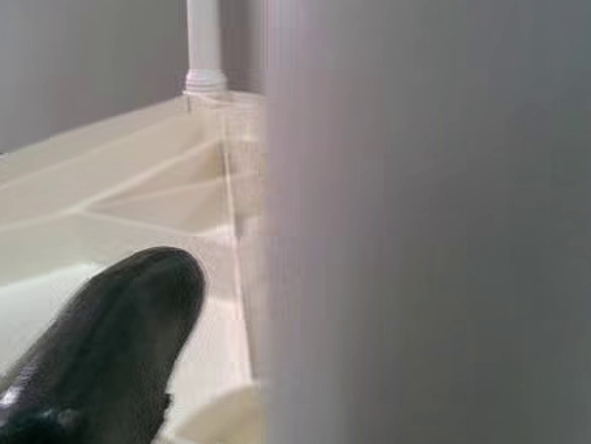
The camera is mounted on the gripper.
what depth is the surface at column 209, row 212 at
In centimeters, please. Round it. 30
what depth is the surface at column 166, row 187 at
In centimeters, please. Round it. 32
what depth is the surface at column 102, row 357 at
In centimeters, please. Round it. 7
